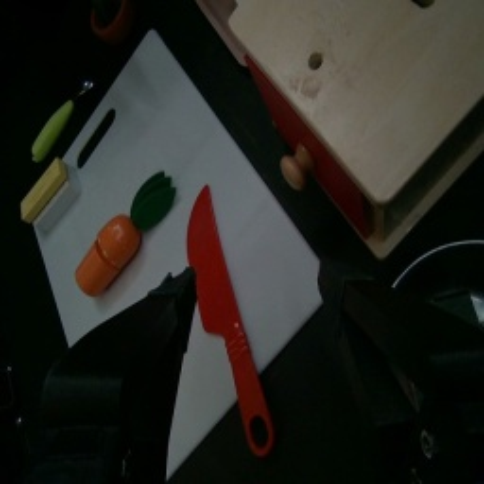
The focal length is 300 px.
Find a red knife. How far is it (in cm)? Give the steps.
Pixel: (220, 312)
Edges: (205, 329), (240, 319)
Apparent size = √((240 − 205)² + (329 − 319)²) = 36 px
Real size ≈ 3.5 cm
Depth = focal length × real size ÷ apparent size = 300 × 3.5 ÷ 36 = 29.2 cm
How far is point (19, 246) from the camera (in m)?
0.426
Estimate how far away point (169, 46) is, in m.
0.388
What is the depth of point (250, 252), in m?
0.277
